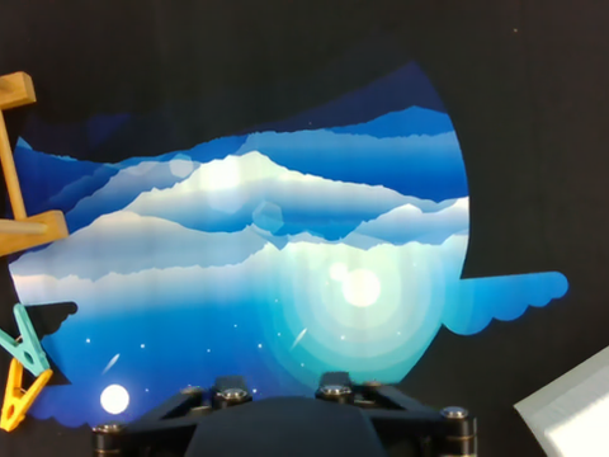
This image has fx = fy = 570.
### Calculate the distance from point (296, 287) to point (55, 405). In cm, please. A rough figure will do.
21 cm

### Checking: how far is point (544, 243) from my camera right now (cm)? A rough figure will do.
44 cm

### How far away does point (391, 315) sit from the point where this was shot (cm)? A rough figure will do.
44 cm

### Estimate depth: point (462, 108). In cm, please. A rough figure will do.
45 cm

### what depth is point (55, 405) at
In cm, please. A rough figure will do.
44 cm

### How far into the scene is point (12, 372), counting from the camera (cm)? A rough figure will do.
44 cm

